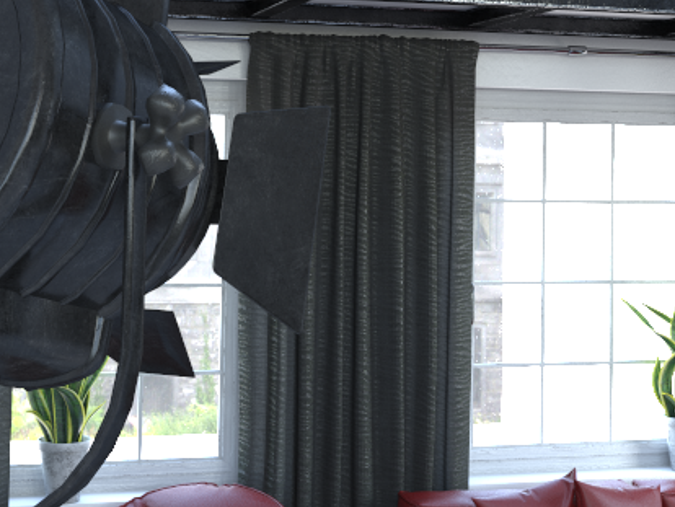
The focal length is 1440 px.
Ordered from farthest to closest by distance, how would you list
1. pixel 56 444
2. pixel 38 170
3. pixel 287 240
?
pixel 56 444
pixel 287 240
pixel 38 170

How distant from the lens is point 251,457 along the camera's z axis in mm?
5598

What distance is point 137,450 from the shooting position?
5.70 meters

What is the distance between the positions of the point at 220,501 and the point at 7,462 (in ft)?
2.65

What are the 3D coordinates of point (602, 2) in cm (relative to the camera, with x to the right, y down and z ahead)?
(92, -87, 498)

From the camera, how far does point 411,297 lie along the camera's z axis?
5.73 meters

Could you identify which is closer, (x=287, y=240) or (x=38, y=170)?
(x=38, y=170)

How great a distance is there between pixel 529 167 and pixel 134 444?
6.49 ft

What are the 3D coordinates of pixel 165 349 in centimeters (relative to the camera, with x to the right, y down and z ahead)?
(-16, 9, 133)

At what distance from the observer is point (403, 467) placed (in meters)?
5.73

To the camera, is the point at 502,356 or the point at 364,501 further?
the point at 502,356

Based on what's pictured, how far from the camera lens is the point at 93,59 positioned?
40.5 inches

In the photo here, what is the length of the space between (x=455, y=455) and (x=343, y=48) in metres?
1.66

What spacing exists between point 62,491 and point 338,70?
4606mm

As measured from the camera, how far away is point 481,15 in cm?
564

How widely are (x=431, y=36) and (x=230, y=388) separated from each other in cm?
162

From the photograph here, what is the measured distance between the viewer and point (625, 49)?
19.5ft

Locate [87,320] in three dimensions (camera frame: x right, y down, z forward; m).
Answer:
(-0.20, 0.05, 1.15)

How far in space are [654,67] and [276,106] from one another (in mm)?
1684

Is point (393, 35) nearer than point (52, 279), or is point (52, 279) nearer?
point (52, 279)

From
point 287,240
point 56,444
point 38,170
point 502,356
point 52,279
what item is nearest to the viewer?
point 38,170

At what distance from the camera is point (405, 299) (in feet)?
18.8

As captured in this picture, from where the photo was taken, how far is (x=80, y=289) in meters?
1.11
